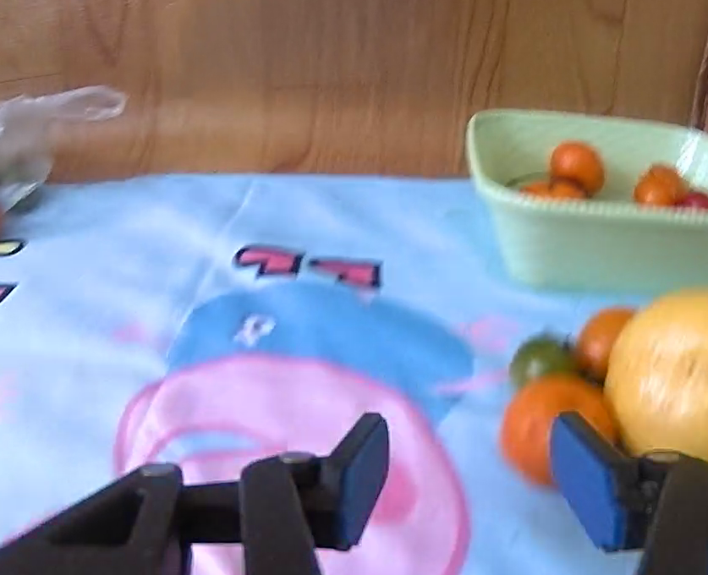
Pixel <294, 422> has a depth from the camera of 23 centimeters.
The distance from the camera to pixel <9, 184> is 39 centimeters.
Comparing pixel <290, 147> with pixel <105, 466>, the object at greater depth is pixel <290, 147>.
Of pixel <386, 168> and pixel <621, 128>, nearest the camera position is pixel <621, 128>.
